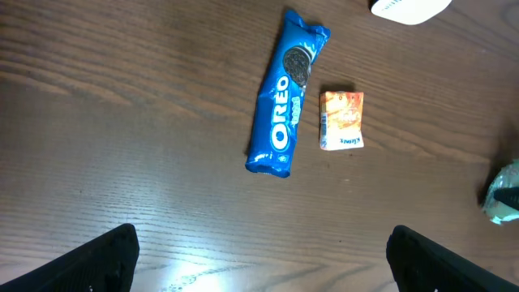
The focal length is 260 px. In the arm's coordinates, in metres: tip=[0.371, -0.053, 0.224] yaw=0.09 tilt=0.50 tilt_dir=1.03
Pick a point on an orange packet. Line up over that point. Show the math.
Orange packet: at (342, 120)
Spot straight below the gripper: (200, 163)
Offset right in the image ~ 0.173 m
Offset up in the image ~ 0.054 m
Image right, in the arm's axes = (cos(yaw), sin(yaw)) = (cos(0.09), sin(0.09)) = (0.996, 0.090)
Image up, in the arm's axes = (-sin(yaw), cos(yaw)) = (-0.090, 0.996)
Move = offset right * image right + offset up * image up = 0.173 * (0.996, 0.090) + 0.054 * (-0.090, 0.996) = (0.167, 0.069) m
Goal = tip + move = (0.371, -0.053) + (0.167, 0.069) = (0.538, 0.016) m
Length of the move = sqrt(0.167**2 + 0.069**2) = 0.181 m
Lined up before moving (within 0.02 m)? 0.181 >= 0.02, so no
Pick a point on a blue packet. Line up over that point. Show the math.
Blue packet: at (285, 92)
Spot straight below the gripper: (200, 163)
Offset right in the image ~ 0.095 m
Offset up in the image ~ 0.084 m
Image right, in the arm's axes = (cos(yaw), sin(yaw)) = (cos(0.09), sin(0.09)) = (0.996, 0.090)
Image up, in the arm's axes = (-sin(yaw), cos(yaw)) = (-0.090, 0.996)
Move = offset right * image right + offset up * image up = 0.095 * (0.996, 0.090) + 0.084 * (-0.090, 0.996) = (0.087, 0.092) m
Goal = tip + move = (0.371, -0.053) + (0.087, 0.092) = (0.458, 0.039) m
Length of the move = sqrt(0.087**2 + 0.092**2) = 0.127 m
Lined up before moving (within 0.02 m)? 0.127 >= 0.02, so no
